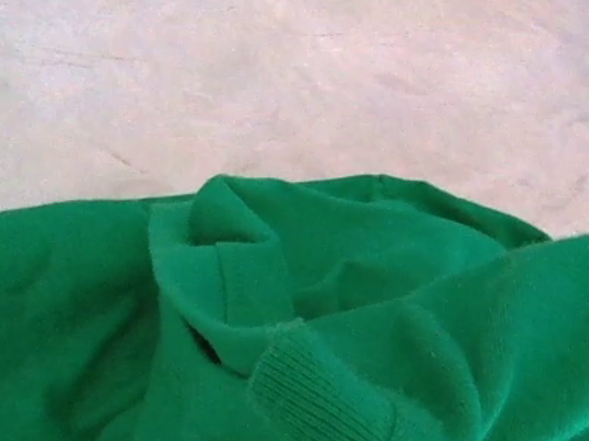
Find the depth of point (258, 133). -> The camera is separated from point (258, 133) by 0.333 m.
Along the viewing direction, how far away is the t-shirt at pixel (559, 349)? -> Seen from the camera, the t-shirt at pixel (559, 349) lies at a depth of 0.089 m.
Which one's further back, point (534, 348) or point (234, 164)? -> Of the pair point (534, 348) and point (234, 164), the one farther out is point (234, 164).
What's the length of the vector from point (466, 428) to point (258, 133)? -> Between point (466, 428) and point (258, 133), the distance is 0.276 m.
